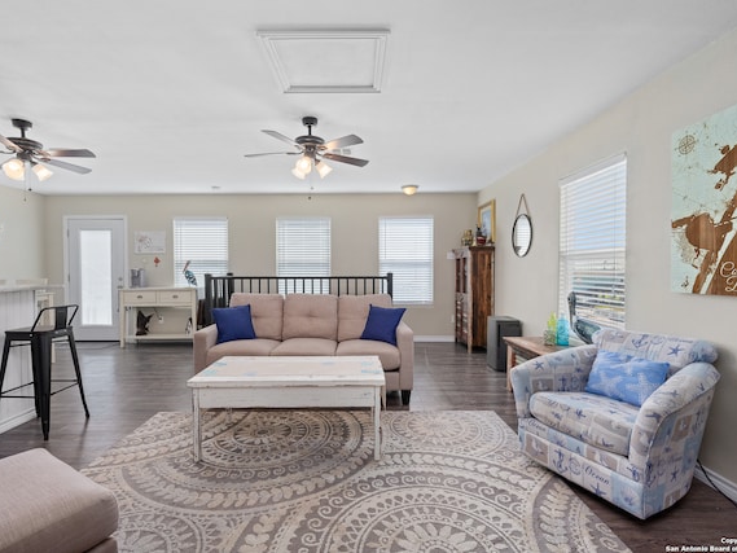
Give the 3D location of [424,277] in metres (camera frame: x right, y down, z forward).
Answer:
(0.94, 0.02, 6.19)

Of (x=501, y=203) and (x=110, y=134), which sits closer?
(x=110, y=134)

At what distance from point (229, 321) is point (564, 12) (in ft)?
11.3

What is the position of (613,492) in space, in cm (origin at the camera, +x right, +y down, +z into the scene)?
(119, 105, 180)

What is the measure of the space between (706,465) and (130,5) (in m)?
3.90

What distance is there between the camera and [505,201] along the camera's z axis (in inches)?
194

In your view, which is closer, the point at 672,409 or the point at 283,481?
the point at 672,409

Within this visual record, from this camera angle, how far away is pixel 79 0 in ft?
5.48

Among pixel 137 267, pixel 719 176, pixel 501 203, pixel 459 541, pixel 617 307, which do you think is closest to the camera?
pixel 459 541

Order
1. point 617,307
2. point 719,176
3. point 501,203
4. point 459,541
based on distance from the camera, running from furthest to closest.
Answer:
point 501,203 → point 617,307 → point 719,176 → point 459,541

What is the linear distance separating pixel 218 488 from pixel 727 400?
2806mm

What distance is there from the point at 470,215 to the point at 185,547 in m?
5.65

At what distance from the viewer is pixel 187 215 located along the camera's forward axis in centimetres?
605

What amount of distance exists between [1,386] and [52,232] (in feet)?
15.1

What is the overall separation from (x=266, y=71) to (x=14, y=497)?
7.78 feet

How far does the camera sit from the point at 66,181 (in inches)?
201

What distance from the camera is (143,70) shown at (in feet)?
7.45

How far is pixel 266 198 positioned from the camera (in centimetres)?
605

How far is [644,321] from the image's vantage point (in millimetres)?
2538

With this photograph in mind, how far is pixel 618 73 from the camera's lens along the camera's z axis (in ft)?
7.74

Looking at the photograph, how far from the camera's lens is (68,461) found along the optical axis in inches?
90.0

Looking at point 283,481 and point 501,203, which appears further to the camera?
point 501,203

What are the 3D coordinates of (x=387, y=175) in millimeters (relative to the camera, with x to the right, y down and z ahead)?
(256, -1364, 4904)
